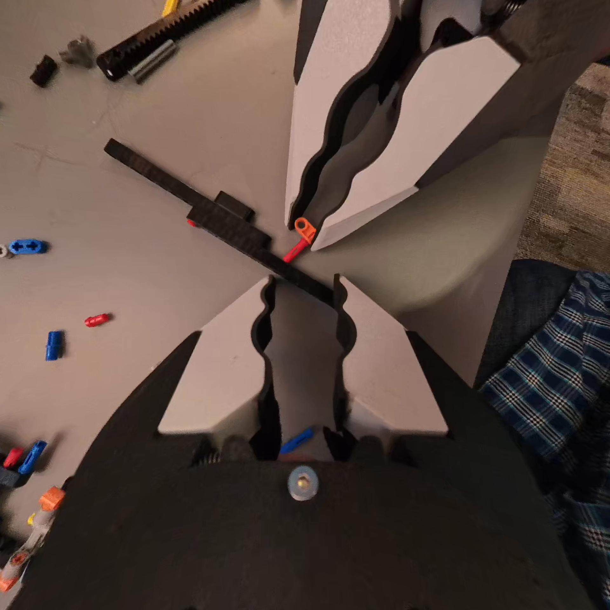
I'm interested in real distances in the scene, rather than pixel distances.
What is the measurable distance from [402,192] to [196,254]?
0.11 meters

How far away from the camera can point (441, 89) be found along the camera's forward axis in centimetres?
8.4

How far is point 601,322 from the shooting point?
19.7 cm

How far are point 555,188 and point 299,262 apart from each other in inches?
50.13

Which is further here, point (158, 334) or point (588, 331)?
point (588, 331)

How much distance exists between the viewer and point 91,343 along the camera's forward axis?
0.14 meters

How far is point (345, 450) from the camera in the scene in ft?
0.52

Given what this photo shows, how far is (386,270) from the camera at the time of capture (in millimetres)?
161

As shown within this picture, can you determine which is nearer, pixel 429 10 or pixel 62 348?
pixel 429 10

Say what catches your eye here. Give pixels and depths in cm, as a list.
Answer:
- small red pin [96, 319]: 14.0 cm
- blue liftarm [28, 246]: 13.9 cm
- grey table [198, 99]: 15.0 cm

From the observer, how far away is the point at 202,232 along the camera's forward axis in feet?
0.49

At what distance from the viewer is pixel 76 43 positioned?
0.14 metres

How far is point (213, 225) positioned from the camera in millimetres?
145

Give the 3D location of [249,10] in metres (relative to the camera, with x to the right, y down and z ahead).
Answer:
(-0.033, -0.176, 0.153)

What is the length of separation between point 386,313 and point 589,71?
5.236 feet

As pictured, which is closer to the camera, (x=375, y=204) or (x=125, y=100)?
(x=375, y=204)

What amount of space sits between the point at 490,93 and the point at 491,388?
7.41 inches

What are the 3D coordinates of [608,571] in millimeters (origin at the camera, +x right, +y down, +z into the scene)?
(151, 132, 127)
